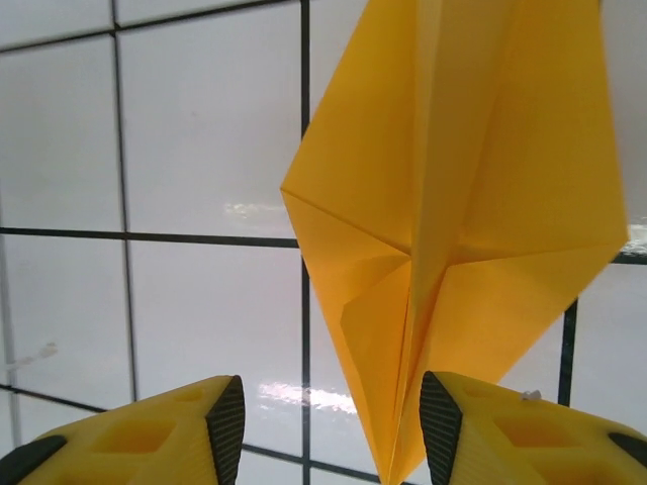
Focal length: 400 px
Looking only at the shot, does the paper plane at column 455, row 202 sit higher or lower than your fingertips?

Higher

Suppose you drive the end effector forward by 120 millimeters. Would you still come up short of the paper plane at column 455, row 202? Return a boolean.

False

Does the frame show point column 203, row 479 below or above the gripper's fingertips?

Below

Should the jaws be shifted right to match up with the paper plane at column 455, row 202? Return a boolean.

True

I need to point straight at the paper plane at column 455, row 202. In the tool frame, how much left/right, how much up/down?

40 millimeters to the right / 28 millimeters up

